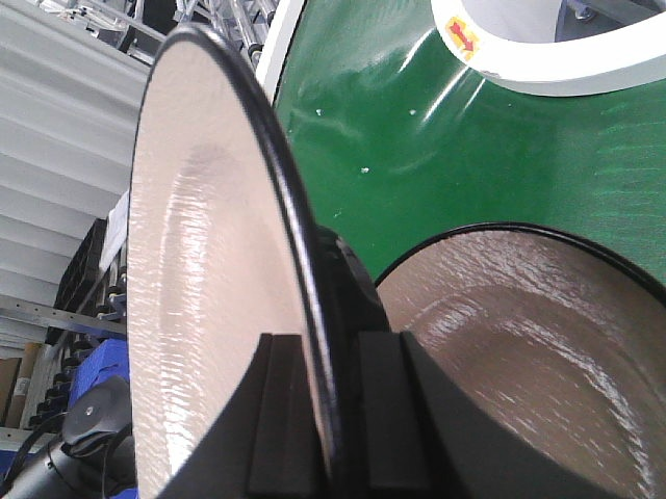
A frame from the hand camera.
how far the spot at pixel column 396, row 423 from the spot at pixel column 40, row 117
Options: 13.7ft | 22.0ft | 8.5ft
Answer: 8.5ft
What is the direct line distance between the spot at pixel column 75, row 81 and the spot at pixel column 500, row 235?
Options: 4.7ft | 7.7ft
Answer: 7.7ft
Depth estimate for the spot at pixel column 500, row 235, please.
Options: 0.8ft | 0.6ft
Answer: 0.8ft
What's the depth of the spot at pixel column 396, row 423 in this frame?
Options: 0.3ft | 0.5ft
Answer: 0.3ft
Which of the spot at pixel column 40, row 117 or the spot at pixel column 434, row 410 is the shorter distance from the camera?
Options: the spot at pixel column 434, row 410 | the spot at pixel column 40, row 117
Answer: the spot at pixel column 434, row 410
